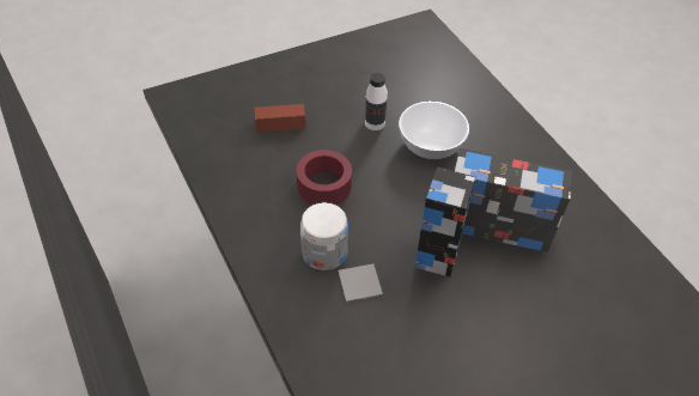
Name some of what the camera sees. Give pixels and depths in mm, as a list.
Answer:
- box (443, 220): 1118 mm
- block (279, 117): 1436 mm
- bottle (376, 102): 1409 mm

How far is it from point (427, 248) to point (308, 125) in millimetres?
441

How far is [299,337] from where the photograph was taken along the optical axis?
1.148 m

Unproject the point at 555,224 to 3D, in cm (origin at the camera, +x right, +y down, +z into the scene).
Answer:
(37.1, 4.7, 120.4)

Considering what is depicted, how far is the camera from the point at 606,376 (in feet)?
3.632

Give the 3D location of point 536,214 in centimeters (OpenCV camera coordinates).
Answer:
(33.4, 3.0, 119.9)

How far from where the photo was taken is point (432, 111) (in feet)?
4.771

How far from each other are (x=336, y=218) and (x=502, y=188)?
0.292 meters

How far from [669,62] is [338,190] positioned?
192.7 centimetres

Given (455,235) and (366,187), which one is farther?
(366,187)

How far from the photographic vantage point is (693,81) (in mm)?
2568

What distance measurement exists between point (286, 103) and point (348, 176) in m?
0.293

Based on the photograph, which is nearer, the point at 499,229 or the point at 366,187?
the point at 499,229

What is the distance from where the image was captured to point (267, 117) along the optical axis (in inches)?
56.42

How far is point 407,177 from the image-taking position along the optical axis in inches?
54.51

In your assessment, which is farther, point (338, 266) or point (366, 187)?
point (366, 187)

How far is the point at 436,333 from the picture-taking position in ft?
3.794

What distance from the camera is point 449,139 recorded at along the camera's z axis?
144.5 centimetres
